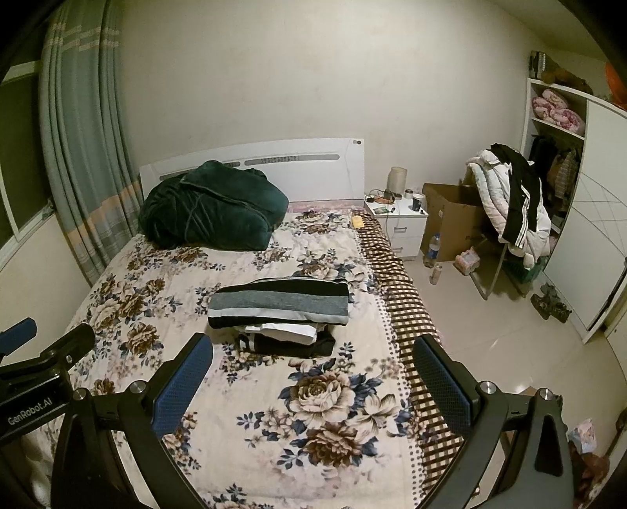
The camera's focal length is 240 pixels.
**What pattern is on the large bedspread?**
It has a floral pattern with large brown and blue-grey flowers on a pale background.

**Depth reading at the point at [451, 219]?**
Around 1.56 metres.

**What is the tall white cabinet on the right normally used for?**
Storing clothes

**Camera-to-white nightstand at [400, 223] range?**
Around 1.63 metres.

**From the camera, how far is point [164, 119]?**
Around 1.28 metres.

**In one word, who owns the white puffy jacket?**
Unknown

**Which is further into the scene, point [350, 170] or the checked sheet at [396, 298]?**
Point [350, 170].

